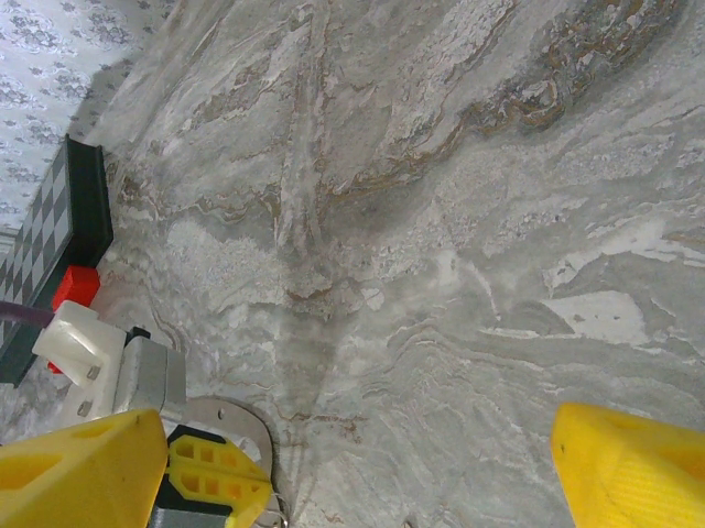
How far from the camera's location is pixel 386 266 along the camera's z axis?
23.4 centimetres

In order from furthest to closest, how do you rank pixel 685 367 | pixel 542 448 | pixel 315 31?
pixel 315 31 > pixel 542 448 > pixel 685 367

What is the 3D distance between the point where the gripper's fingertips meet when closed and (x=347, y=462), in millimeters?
152

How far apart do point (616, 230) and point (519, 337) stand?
0.186 feet

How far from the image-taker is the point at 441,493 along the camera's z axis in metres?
0.19

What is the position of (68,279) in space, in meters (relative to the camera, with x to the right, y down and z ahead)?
(-0.329, 0.018, 0.491)

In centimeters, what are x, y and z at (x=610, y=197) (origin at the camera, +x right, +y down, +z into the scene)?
(10.1, -2.7, 16.9)

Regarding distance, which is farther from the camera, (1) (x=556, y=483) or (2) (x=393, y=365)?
(2) (x=393, y=365)

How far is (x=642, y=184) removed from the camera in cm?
16.2

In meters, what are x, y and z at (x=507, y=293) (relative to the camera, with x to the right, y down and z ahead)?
(0.067, 0.013, 0.189)

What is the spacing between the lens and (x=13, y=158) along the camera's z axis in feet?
2.32

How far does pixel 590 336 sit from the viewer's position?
16.4 centimetres

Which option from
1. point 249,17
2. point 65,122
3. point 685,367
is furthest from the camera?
point 65,122

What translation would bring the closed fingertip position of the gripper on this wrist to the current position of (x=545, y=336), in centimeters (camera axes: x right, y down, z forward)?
(7.7, -0.6, 8.2)

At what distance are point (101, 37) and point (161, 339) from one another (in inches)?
17.21

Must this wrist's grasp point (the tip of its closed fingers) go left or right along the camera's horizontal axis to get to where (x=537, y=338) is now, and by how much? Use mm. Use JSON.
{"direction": "right", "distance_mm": 75}

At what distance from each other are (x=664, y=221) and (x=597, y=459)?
0.378 feet

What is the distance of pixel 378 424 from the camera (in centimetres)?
22.0

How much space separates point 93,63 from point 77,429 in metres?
0.67

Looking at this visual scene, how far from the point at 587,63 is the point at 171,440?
0.877 ft

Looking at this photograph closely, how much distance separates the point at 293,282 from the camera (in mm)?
282

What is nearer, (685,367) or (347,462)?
(685,367)

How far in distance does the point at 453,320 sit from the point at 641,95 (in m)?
0.12

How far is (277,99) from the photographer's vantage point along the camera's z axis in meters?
0.33

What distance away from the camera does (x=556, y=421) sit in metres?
0.09

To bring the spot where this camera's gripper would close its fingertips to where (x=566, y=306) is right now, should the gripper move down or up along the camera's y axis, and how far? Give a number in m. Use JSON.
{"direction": "up", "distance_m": 0.019}

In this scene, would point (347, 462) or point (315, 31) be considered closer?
point (347, 462)
